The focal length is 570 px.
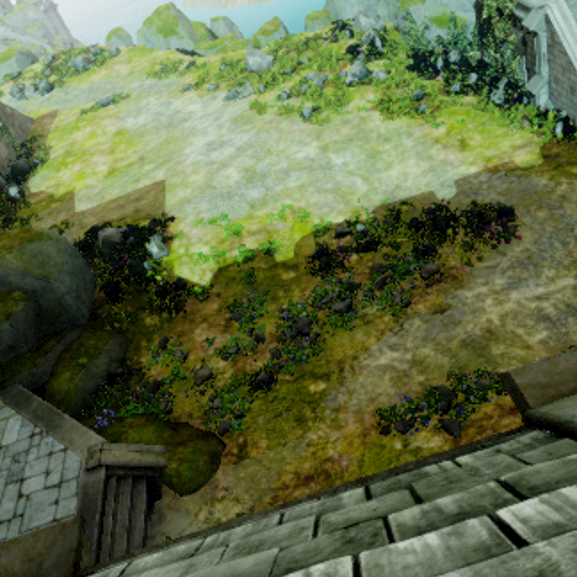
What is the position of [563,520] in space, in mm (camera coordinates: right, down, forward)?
(1180, 999, 2497)

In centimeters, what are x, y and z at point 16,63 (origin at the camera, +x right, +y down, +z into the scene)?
(-2222, -1839, 4568)

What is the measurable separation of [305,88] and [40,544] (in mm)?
25384

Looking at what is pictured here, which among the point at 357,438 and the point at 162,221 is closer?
the point at 357,438

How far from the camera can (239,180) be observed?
77.7 feet

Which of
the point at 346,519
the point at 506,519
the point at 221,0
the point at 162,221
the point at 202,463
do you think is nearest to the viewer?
the point at 506,519

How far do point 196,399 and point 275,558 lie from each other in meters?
13.9

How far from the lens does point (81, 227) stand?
25064 mm

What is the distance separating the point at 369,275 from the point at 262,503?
8.02 m

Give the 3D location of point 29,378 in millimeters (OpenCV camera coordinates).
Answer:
(-8591, 2956, 18653)

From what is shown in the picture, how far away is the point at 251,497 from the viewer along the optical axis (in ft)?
45.8

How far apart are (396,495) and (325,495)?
105 centimetres

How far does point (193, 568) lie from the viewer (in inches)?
154

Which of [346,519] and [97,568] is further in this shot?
[97,568]

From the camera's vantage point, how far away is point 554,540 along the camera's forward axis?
90.5 inches

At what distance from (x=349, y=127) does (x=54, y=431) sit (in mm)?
16464

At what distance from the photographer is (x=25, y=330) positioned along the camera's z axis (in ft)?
62.0

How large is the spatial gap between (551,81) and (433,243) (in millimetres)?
8438

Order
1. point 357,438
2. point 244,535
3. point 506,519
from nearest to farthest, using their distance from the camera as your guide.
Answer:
point 506,519, point 244,535, point 357,438

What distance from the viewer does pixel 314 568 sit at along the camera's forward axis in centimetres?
295

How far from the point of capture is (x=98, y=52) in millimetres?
44563

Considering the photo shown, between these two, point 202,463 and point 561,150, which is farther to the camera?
point 561,150

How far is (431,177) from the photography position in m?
21.3
